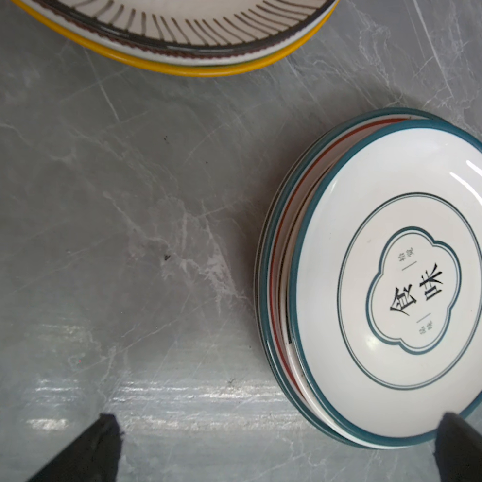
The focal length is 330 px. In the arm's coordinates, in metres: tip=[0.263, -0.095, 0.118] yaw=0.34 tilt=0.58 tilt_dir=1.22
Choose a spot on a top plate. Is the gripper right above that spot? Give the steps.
Top plate: at (215, 8)
Going straight down, the gripper lands at: (213, 334)
Gap right in the picture: about -0.003 m
Gap up in the picture: about 0.155 m
Picture right, in the arm's axes = (cos(yaw), sin(yaw)) = (cos(0.34), sin(0.34)) = (0.943, 0.333)
Picture up, in the arm's axes = (-sin(yaw), cos(yaw)) = (-0.333, 0.943)
Move = gap right * picture right + gap up * picture up = -0.003 * (0.943, 0.333) + 0.155 * (-0.333, 0.943) = (-0.054, 0.145) m
Target = tip + move = (0.263, -0.095) + (-0.054, 0.145) = (0.209, 0.050) m
Length of the move = sqrt((-0.054)^2 + 0.145^2) = 0.155 m
Lined up (within 0.02 m)? 0.155 >= 0.02, so no
